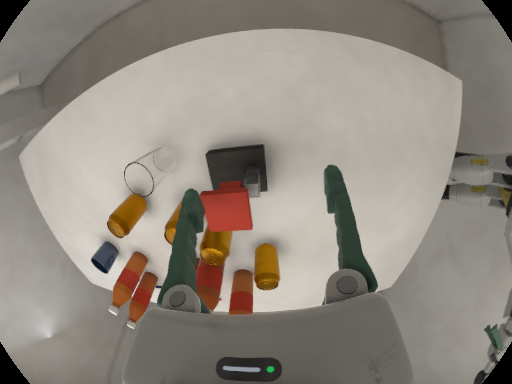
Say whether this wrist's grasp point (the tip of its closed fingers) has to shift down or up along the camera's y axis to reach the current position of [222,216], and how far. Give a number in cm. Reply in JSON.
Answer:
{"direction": "down", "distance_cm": 3.3}

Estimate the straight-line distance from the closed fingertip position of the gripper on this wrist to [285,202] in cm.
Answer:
23.2

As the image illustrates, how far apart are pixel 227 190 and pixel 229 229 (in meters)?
0.057

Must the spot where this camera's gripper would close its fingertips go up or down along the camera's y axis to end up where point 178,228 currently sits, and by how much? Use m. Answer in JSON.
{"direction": "down", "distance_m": 0.029}

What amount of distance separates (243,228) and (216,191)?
62 millimetres

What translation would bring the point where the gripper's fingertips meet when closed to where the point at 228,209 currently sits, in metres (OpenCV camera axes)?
(-0.039, 0.023, 0.042)

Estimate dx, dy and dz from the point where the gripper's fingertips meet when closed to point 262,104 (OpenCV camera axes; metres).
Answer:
(0.006, -0.157, 0.120)

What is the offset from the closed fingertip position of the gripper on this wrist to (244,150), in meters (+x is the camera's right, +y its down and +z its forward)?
(-0.026, -0.072, 0.136)

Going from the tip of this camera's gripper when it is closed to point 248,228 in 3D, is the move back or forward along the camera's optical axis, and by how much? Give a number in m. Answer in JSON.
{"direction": "forward", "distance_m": 0.057}

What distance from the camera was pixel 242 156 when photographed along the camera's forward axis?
31.8 centimetres

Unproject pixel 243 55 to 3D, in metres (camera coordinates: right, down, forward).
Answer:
(-0.022, -0.241, 0.251)

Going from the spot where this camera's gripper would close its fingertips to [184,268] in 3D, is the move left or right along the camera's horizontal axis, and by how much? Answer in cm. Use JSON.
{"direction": "left", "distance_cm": 4.7}

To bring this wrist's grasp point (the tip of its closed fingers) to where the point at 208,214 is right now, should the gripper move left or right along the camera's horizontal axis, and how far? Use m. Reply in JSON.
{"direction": "left", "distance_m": 0.066}

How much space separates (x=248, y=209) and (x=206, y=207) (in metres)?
0.053

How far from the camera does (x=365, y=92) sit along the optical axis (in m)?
0.271

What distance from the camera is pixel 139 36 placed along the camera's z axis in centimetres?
65.7

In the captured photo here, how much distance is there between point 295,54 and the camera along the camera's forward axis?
0.247 metres

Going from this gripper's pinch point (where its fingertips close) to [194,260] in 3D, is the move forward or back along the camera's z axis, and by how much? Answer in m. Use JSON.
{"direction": "back", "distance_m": 0.061}

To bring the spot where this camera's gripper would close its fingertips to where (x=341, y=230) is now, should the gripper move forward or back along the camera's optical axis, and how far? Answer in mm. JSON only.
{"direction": "back", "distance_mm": 81}

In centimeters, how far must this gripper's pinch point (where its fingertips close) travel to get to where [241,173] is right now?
16.5
